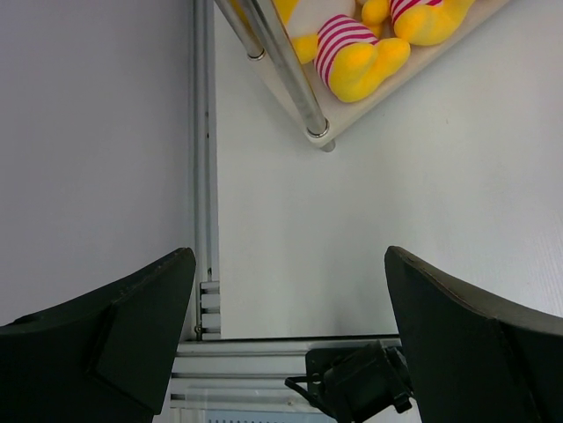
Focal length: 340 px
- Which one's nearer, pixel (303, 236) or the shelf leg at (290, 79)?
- the shelf leg at (290, 79)
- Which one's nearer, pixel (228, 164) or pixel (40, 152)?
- pixel (40, 152)
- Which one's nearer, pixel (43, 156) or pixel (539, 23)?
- pixel (43, 156)
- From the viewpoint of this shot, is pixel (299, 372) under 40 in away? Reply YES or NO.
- YES
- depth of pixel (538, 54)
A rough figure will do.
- 18 in
